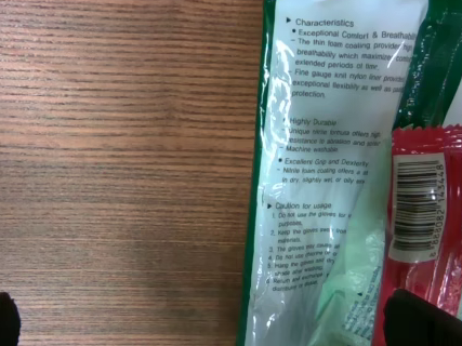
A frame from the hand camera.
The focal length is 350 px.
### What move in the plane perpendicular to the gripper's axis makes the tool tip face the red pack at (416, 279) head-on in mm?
right 66 mm and up 0 mm

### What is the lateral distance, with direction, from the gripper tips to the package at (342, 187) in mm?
right 56 mm

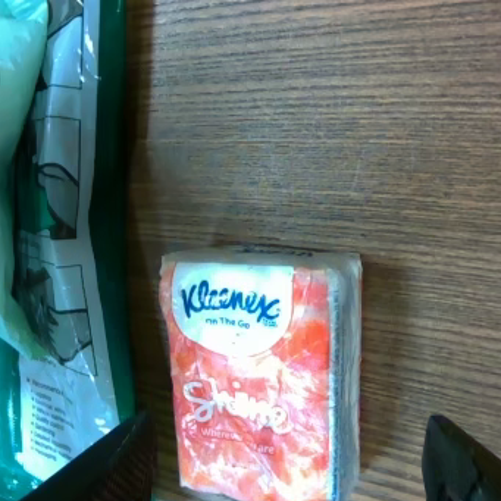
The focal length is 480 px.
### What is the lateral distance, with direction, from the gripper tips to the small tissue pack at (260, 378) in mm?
left 8 mm

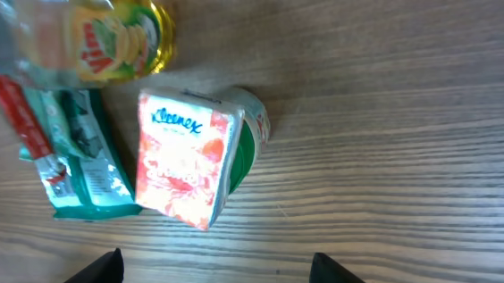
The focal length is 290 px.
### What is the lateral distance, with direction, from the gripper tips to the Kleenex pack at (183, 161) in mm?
left 18 mm

